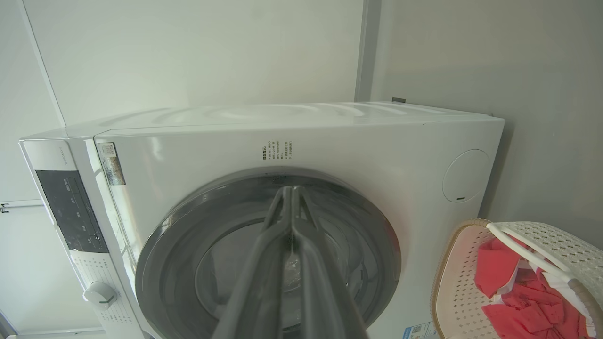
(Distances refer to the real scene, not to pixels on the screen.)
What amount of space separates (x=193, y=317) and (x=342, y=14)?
1.034 meters

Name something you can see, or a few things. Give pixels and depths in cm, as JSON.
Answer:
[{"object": "basket", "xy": [452, 287], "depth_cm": 47.6}]

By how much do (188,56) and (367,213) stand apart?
812 mm

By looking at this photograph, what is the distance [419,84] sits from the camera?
692 mm

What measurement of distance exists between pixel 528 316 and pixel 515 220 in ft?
0.587

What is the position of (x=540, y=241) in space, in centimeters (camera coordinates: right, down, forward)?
(33.4, 7.7, 30.8)

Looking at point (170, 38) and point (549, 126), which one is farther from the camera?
point (170, 38)

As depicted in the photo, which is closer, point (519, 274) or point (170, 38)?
point (519, 274)

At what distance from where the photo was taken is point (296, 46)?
839 mm

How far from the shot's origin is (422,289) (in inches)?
21.91

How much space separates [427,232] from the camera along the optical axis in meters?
0.491

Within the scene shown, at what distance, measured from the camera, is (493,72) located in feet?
1.494

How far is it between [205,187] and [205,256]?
0.151 meters

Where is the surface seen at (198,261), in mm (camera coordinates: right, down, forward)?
(-197, 142, 437)

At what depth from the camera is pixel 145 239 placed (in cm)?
40.9

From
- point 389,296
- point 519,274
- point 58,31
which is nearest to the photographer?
point 519,274

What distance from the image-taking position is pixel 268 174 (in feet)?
1.188

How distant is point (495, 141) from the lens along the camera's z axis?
437 millimetres
